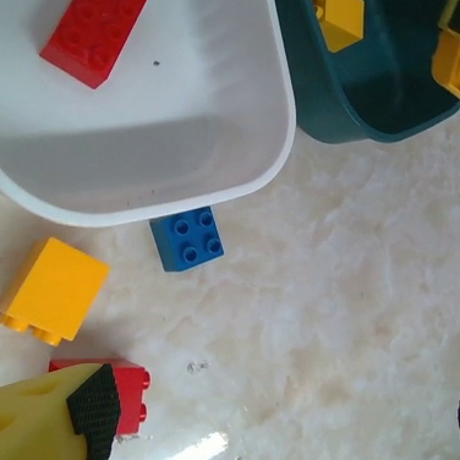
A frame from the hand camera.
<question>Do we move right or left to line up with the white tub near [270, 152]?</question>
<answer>Left.</answer>
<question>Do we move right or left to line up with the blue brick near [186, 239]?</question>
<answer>Left.</answer>
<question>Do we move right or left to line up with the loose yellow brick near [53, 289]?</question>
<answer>Left.</answer>
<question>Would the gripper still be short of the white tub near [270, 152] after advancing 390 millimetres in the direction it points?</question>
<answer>No.</answer>
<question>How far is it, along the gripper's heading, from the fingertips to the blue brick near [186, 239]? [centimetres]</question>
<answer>17.0 centimetres.</answer>
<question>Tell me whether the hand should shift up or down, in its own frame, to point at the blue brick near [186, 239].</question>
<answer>Down.</answer>
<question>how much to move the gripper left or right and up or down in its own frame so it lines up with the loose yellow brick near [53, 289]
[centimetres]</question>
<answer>Left: 10.7 centimetres, down: 5.3 centimetres.</answer>
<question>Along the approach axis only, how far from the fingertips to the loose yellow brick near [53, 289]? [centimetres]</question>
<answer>11.0 centimetres.</answer>
